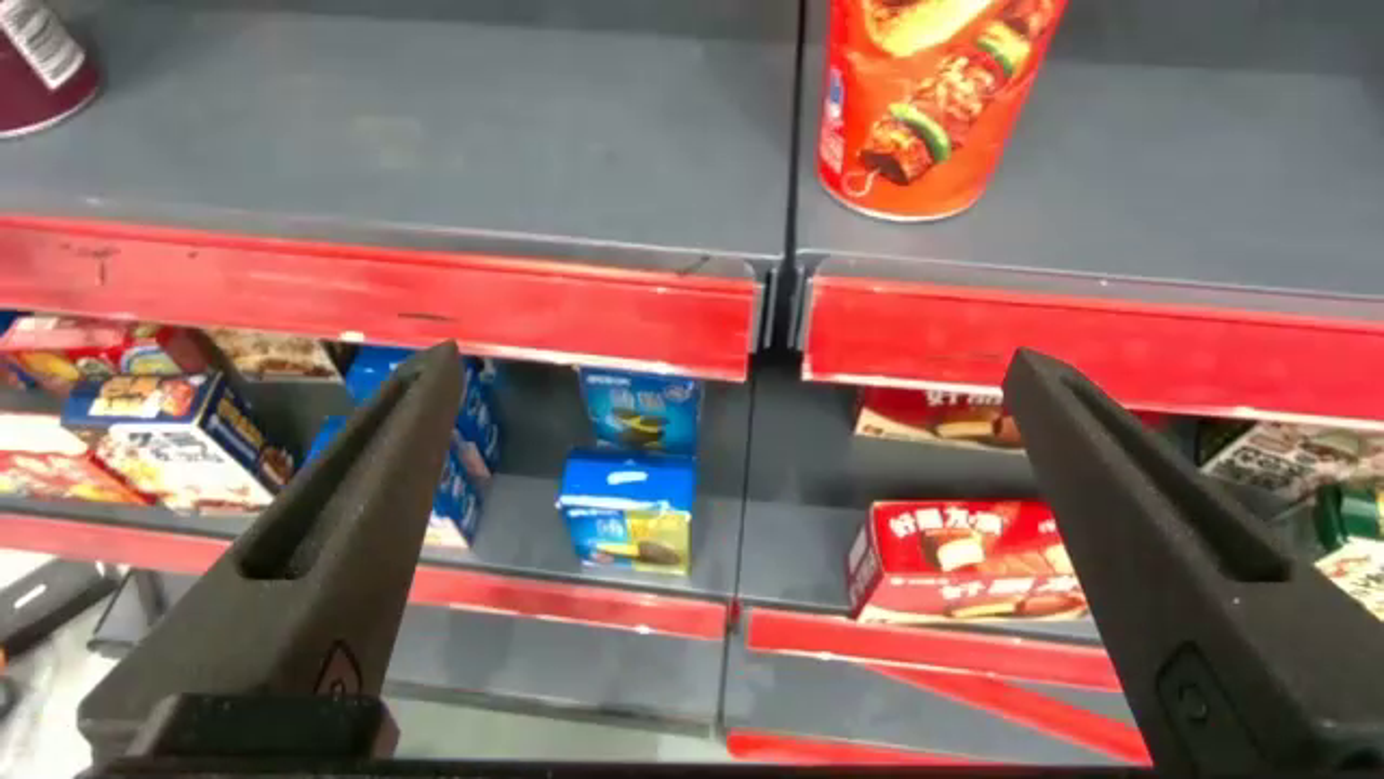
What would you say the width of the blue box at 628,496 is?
95 mm
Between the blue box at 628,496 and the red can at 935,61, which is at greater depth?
the blue box
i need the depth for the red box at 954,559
485 mm
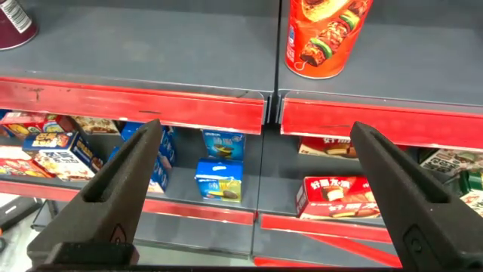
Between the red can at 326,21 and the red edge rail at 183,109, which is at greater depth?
the red edge rail
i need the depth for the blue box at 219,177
492 mm
